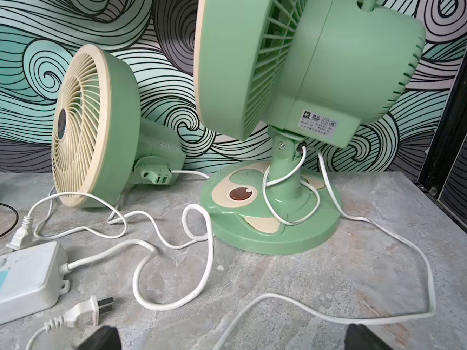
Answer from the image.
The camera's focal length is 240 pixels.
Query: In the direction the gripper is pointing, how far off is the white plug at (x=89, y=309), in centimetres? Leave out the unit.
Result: 10.9
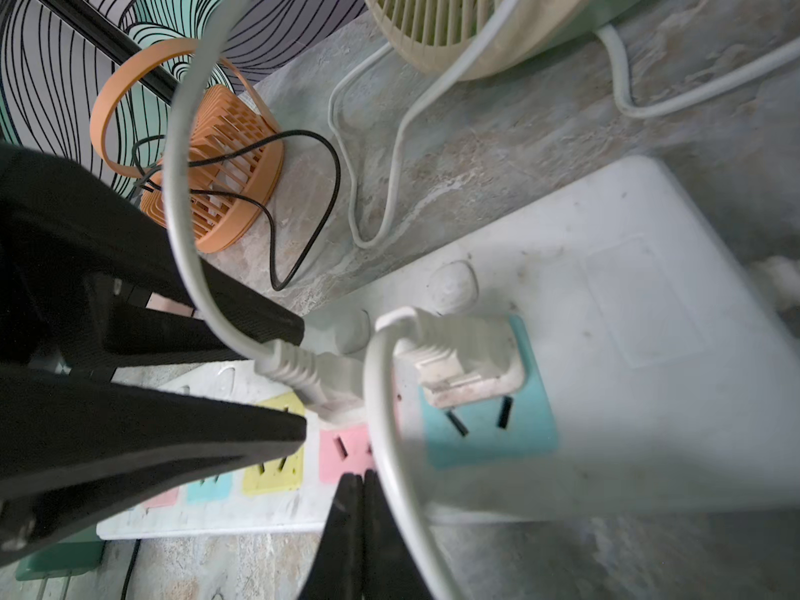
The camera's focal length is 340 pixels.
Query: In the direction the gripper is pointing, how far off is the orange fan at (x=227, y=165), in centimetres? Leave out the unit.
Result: 23.8
